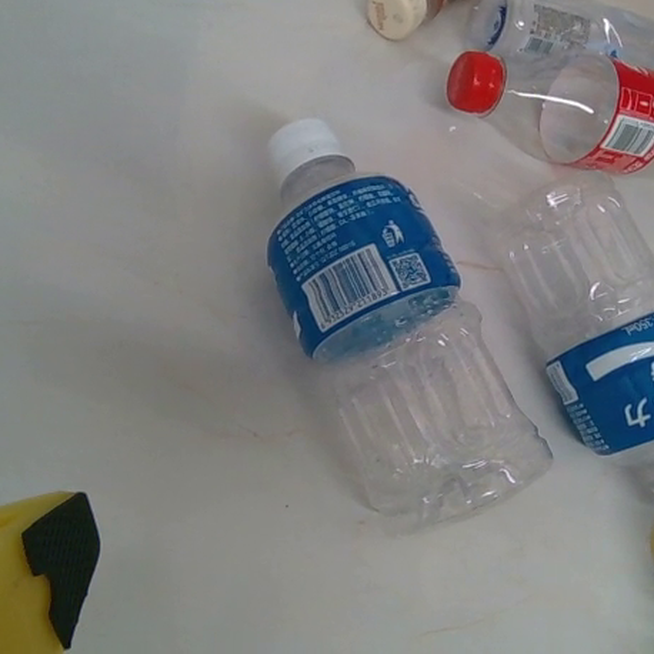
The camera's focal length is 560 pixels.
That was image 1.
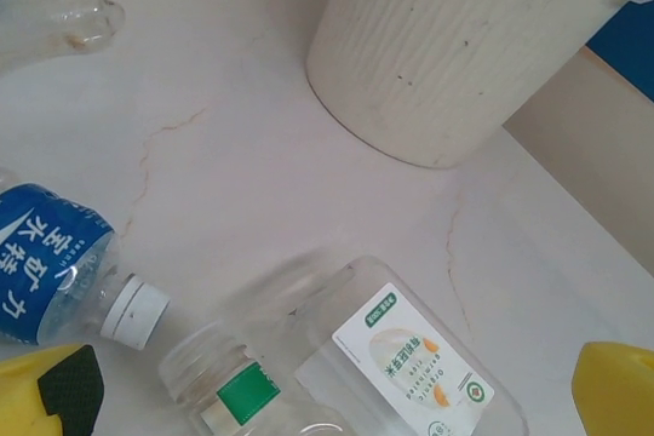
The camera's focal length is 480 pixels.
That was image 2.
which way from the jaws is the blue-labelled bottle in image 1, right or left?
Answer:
right
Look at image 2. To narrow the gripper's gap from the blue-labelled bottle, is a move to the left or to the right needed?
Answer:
left
